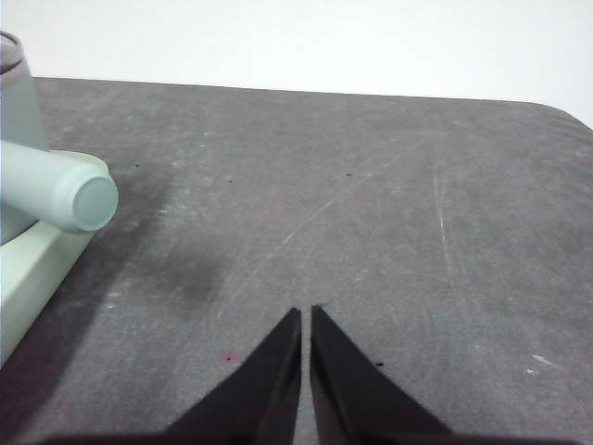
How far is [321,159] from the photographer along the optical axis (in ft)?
1.56

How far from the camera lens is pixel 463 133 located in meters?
0.57

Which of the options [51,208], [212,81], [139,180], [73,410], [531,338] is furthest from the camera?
[212,81]

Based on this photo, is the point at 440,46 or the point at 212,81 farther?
the point at 212,81

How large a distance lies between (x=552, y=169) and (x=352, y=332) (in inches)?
14.26

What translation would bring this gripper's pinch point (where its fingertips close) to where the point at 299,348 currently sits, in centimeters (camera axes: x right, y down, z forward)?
(-0.2, 0.3, -1.4)

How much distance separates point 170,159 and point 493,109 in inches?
19.63

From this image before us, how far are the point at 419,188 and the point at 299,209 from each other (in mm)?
134

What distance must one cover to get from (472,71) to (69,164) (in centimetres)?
62.6

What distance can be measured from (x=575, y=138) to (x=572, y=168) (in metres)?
0.12

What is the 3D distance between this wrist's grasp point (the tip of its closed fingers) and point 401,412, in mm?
54

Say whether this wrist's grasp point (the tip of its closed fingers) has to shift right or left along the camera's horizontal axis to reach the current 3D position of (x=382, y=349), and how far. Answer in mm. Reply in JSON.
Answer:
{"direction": "right", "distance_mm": 47}

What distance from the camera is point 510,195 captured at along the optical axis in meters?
0.43

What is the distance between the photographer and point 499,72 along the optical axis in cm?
64.7

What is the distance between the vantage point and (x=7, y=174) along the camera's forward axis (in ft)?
0.59

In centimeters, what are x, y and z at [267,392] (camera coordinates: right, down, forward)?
(-0.7, 3.2, 7.7)

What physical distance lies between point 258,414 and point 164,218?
12.40 inches

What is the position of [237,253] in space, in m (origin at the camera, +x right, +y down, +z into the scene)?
(-0.052, 0.026, 0.329)

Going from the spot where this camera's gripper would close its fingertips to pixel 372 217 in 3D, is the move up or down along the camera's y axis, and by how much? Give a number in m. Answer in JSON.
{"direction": "up", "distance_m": 0.033}

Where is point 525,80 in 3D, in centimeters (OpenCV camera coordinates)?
(34.4, -21.9, 65.1)

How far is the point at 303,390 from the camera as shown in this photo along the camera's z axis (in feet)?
0.76

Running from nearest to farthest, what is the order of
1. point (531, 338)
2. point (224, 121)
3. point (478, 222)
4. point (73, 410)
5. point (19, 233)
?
point (73, 410)
point (19, 233)
point (531, 338)
point (478, 222)
point (224, 121)

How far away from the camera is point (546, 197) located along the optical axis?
0.43 m

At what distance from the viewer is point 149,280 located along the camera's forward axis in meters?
0.30

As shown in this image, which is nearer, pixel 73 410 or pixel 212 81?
pixel 73 410

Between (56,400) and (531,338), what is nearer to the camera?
(56,400)

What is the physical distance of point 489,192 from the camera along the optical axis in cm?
43.4
